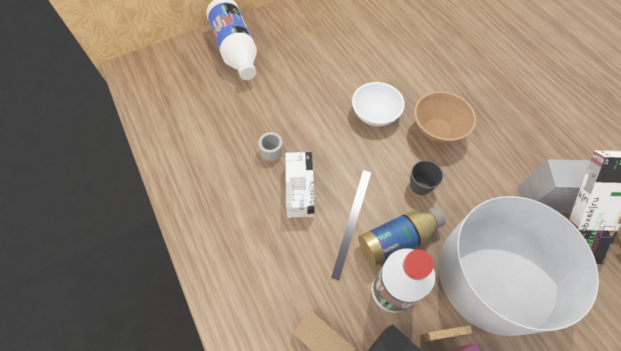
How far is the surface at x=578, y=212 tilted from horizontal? 90 degrees
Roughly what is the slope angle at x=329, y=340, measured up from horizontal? 0 degrees
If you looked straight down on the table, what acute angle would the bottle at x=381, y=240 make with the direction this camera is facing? 65 degrees
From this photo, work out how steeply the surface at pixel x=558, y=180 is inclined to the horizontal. 1 degree
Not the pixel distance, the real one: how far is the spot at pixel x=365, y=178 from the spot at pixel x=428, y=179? 4 in
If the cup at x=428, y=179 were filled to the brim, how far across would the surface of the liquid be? 2 in
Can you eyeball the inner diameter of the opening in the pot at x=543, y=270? 6 in
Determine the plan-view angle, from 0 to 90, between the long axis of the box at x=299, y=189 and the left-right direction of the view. 88 degrees
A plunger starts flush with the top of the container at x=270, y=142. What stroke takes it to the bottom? 1 in
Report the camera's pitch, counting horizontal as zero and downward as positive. 62 degrees
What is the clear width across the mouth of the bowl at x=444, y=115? 4 in
